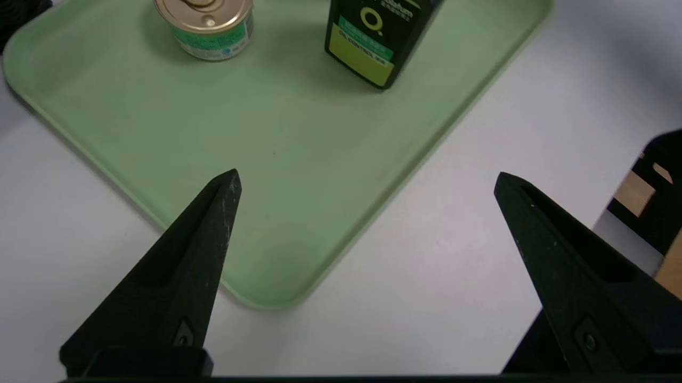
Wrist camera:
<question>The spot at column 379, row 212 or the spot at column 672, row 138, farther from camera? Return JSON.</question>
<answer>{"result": "spot at column 672, row 138"}</answer>
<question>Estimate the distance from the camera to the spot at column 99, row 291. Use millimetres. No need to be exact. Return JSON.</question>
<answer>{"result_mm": 220}</answer>
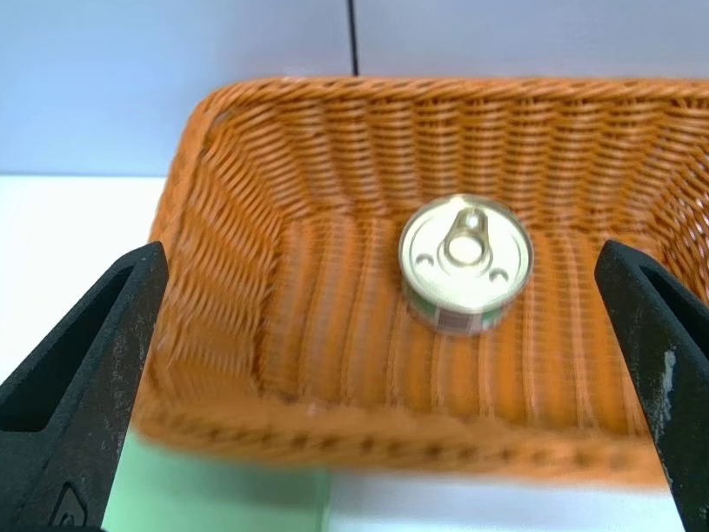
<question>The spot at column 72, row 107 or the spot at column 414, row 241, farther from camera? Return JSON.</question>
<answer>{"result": "spot at column 72, row 107"}</answer>
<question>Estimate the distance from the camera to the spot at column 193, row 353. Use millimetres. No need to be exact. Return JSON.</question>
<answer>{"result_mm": 261}</answer>
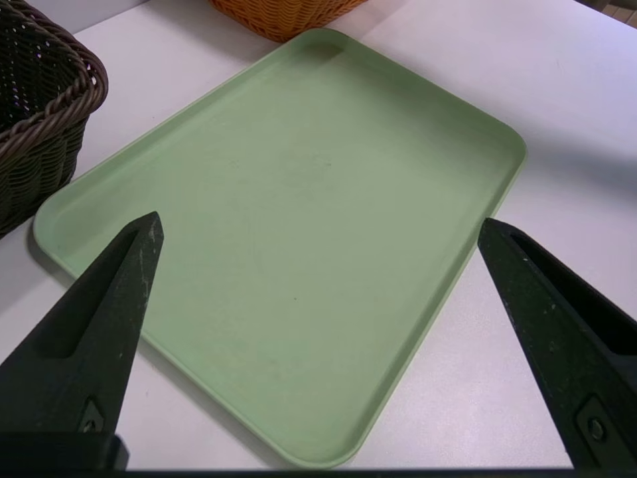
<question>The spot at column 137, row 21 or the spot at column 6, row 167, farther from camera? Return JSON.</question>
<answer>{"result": "spot at column 137, row 21"}</answer>
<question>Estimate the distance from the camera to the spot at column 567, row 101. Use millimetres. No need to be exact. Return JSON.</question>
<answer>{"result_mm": 514}</answer>
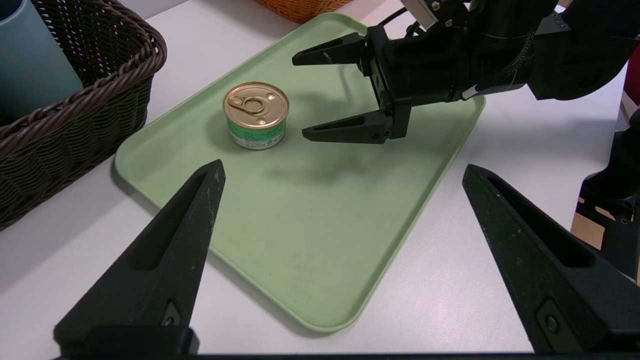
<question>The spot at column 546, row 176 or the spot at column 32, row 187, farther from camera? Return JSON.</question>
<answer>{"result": "spot at column 546, row 176"}</answer>
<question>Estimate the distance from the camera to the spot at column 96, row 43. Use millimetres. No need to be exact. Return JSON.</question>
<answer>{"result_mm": 309}</answer>
